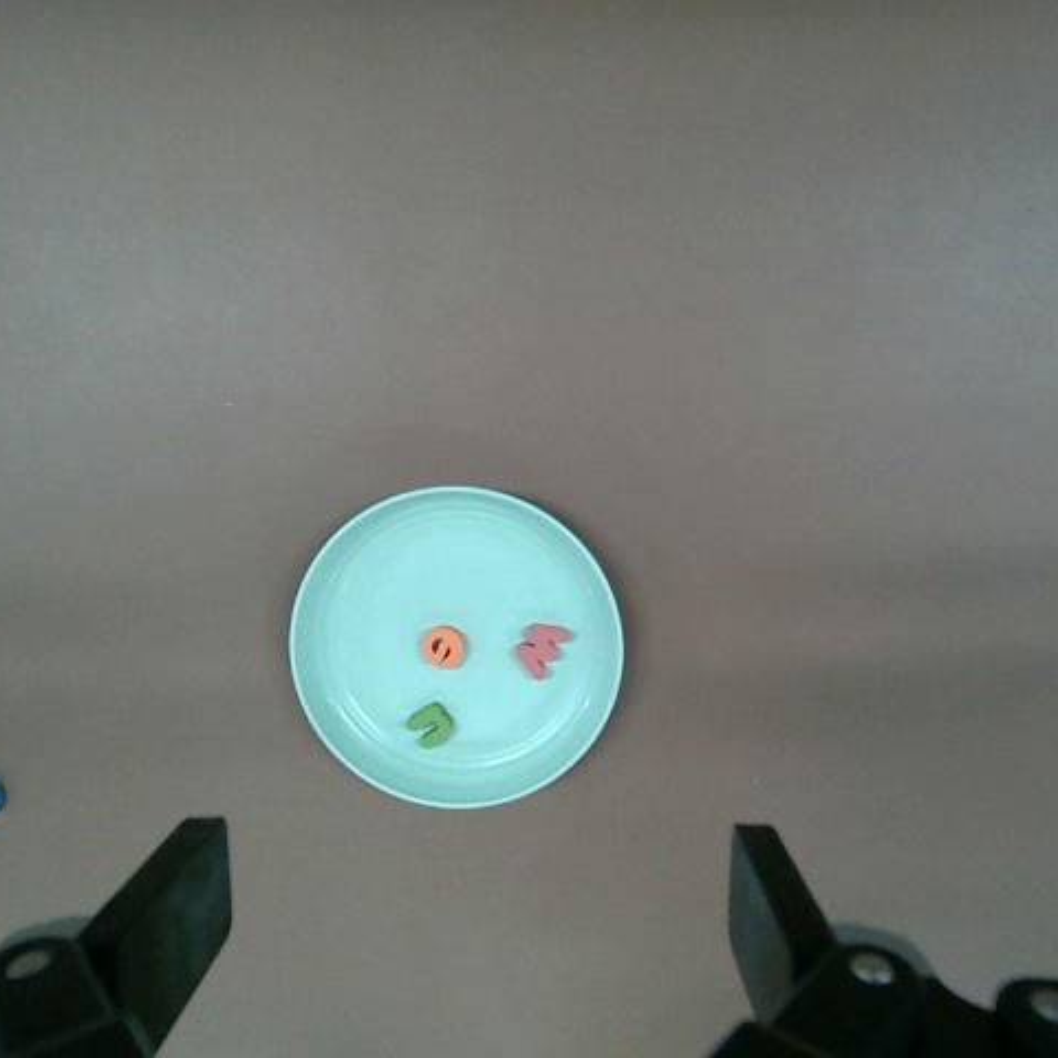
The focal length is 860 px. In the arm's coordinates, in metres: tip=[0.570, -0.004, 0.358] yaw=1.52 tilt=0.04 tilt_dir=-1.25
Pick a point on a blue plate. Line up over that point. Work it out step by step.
Blue plate: at (481, 563)
Spot straight below the gripper: (542, 556)
Offset right in the picture ≈ -0.038 m
Offset up in the picture ≈ -0.005 m
Picture right, in the arm's axes = (cos(yaw), sin(yaw)) = (cos(1.52), sin(1.52)) = (0.051, 0.999)
Picture up, in the arm's axes = (-sin(yaw), cos(yaw)) = (-0.999, 0.051)
Move = offset right · picture right + offset up · picture up = -0.038 · (0.051, 0.999) + (-0.005) · (-0.999, 0.051) = (0.003, -0.038) m
Goal = tip + move = (0.570, -0.004) + (0.003, -0.038) = (0.573, -0.042) m
Length of the move = √(0.003² + (-0.038)²) = 0.038 m
Lined up before the move (within 0.02 m)? 0.038 ≥ 0.02, so no
